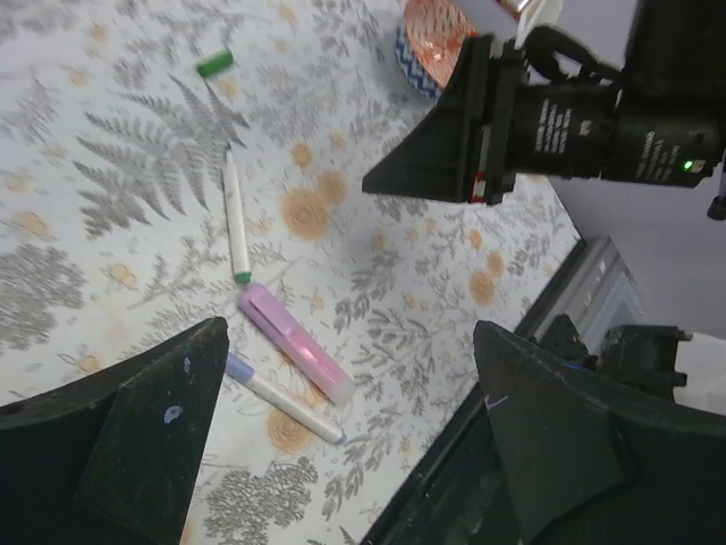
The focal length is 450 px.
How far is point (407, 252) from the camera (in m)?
0.438
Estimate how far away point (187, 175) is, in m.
0.333
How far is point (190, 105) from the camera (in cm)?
34.7
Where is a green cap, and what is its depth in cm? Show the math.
Pixel: (213, 63)
Edge pixels: (198, 73), (233, 56)
Size in the image = √((233 − 198)² + (73 − 56)²) = 39 px
True size ≈ 3.2 cm
Distance = focal length × true size / size in the image = 450 × 3.2 / 39 = 36.9 cm
